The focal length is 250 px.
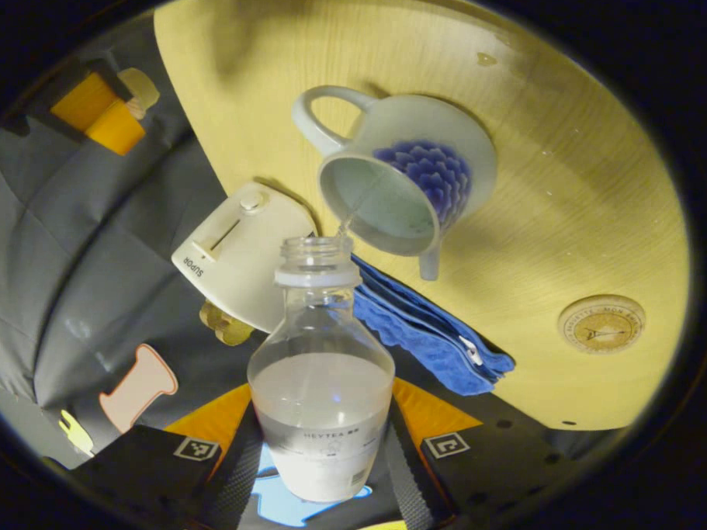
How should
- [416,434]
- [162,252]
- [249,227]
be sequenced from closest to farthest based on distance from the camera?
1. [416,434]
2. [249,227]
3. [162,252]

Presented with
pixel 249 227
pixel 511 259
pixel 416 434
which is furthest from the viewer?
pixel 249 227

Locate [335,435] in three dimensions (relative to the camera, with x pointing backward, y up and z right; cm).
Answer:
(-7.2, -7.2, -0.4)

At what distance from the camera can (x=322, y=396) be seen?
0.075m

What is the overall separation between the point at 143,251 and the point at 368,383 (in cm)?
58.6

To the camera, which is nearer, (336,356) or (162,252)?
(336,356)

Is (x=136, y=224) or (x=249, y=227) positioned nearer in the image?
(x=249, y=227)

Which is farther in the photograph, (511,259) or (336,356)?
(511,259)

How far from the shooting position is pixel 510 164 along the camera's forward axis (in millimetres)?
129

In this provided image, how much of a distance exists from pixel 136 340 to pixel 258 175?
0.459 m

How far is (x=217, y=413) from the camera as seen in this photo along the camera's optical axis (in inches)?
3.11

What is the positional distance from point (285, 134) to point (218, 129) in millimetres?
143

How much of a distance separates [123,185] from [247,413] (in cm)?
65.1

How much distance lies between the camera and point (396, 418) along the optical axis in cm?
8.7

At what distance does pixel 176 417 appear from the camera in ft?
1.021

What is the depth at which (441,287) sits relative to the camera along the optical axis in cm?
28.9

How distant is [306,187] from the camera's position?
0.297m

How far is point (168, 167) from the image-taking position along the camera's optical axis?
0.464 metres

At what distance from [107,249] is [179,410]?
1.562 ft

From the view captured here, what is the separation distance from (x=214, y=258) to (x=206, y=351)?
256 millimetres

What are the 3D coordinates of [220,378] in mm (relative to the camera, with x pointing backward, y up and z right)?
(-366, -240, -239)

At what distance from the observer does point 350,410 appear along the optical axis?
7.5 centimetres

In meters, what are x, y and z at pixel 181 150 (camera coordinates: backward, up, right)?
(-0.464, 0.352, -0.427)
